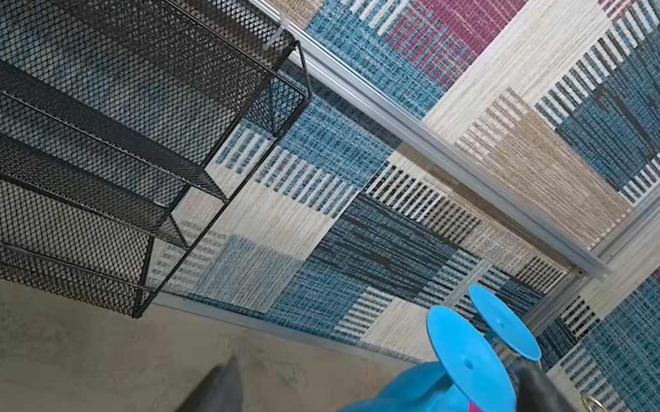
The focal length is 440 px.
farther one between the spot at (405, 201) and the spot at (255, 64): the spot at (405, 201)
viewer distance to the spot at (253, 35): 17.8 in
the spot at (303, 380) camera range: 27.8 in
